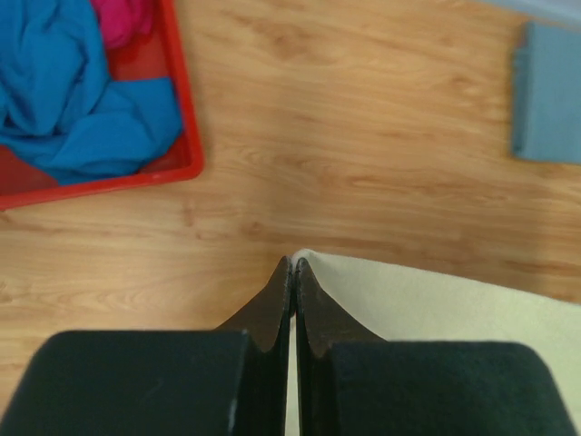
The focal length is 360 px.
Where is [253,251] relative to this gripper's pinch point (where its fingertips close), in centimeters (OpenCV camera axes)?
(-5.9, 2.2, 34.6)

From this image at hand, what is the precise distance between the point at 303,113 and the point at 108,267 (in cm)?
33.8

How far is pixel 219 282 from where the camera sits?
0.48 meters

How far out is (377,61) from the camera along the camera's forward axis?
552 mm

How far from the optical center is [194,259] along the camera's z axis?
1.556 feet

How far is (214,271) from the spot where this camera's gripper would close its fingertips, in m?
0.35

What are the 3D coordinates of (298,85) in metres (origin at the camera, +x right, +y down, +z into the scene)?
(0.002, -0.197, 0.518)

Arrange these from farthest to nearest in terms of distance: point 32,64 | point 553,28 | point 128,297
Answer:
point 553,28 > point 128,297 > point 32,64

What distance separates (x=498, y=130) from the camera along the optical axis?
60.9 centimetres

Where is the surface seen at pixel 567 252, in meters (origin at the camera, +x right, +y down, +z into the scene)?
(0.498, 0.058, 0.643)

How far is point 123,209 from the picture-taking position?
0.45m

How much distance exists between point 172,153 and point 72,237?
0.528 feet

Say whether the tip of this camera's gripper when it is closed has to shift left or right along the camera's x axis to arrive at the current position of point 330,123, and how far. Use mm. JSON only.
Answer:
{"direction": "right", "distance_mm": 52}

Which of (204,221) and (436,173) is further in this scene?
(436,173)

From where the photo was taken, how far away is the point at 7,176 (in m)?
0.41

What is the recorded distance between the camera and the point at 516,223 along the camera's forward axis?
614mm

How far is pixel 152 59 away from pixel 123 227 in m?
0.22

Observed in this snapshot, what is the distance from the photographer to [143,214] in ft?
1.51

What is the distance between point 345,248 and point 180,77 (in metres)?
0.32

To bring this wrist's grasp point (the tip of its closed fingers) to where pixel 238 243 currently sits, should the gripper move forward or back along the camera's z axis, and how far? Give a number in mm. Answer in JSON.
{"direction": "forward", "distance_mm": 341}

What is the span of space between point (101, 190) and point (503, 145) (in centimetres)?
62.3

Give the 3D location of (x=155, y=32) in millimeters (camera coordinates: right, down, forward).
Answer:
(-187, -249, 464)

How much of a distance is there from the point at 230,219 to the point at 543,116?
21.71 inches

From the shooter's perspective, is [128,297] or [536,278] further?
[536,278]

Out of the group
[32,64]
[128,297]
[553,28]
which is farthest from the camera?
[553,28]

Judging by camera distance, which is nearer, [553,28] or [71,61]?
[71,61]

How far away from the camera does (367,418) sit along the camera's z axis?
0.096 feet
